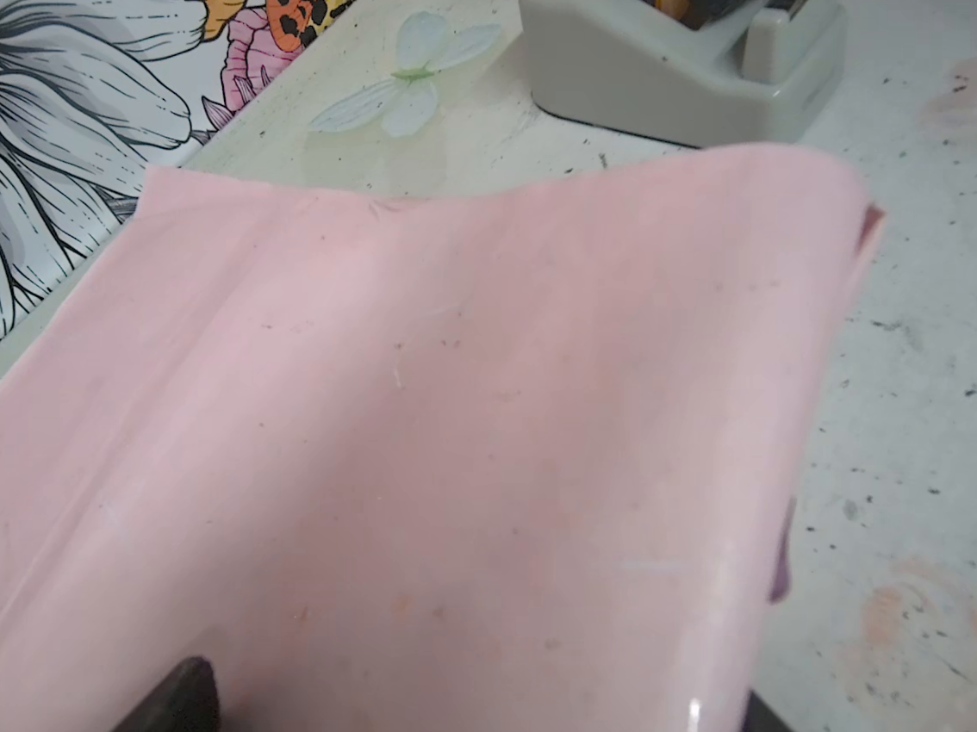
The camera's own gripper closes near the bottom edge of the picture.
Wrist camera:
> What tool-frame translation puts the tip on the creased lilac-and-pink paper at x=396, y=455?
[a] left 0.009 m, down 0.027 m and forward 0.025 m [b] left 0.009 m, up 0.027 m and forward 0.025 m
b
